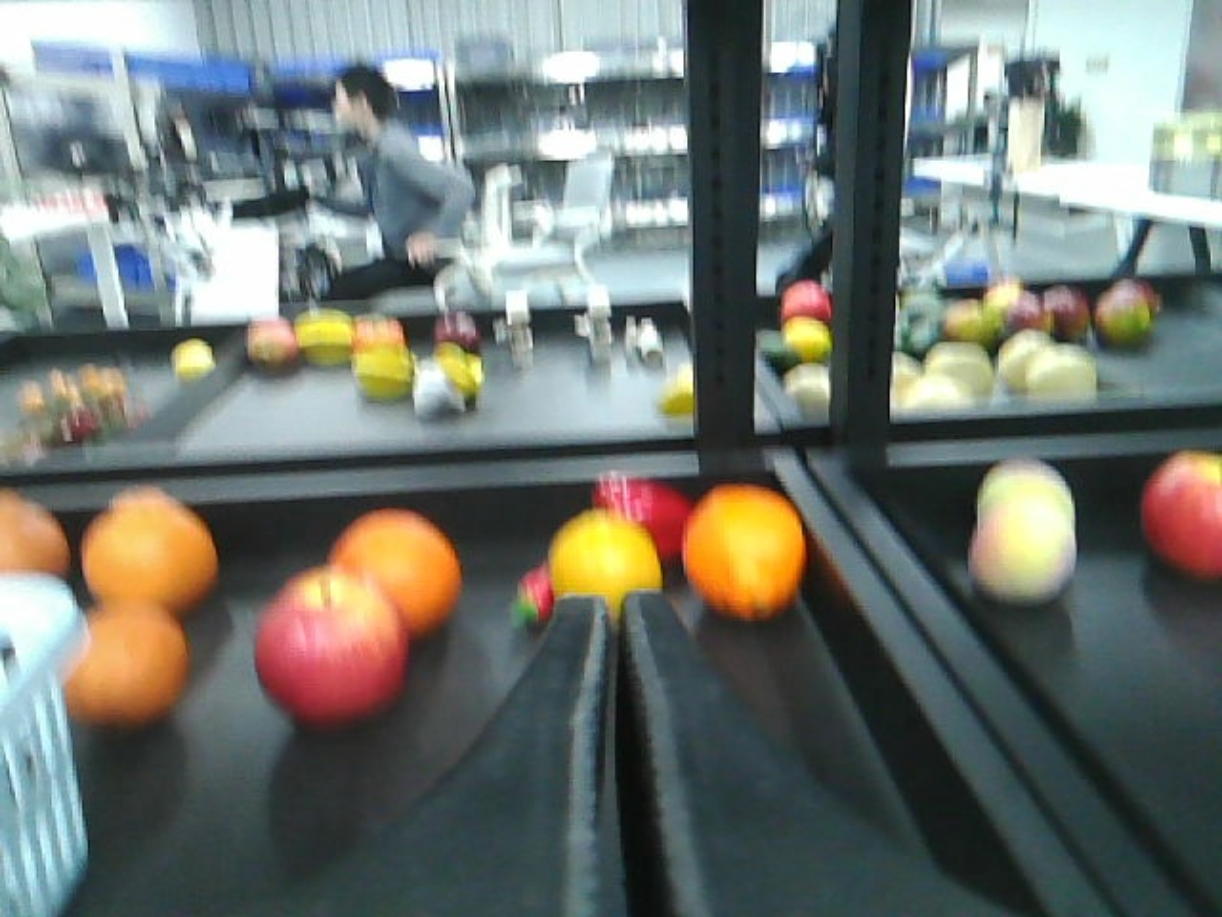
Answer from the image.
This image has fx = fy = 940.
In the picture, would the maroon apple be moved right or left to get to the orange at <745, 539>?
right
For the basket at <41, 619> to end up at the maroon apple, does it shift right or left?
right
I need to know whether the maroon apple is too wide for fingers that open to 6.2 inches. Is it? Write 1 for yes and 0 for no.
0
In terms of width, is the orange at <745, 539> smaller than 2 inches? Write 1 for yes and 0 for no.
0
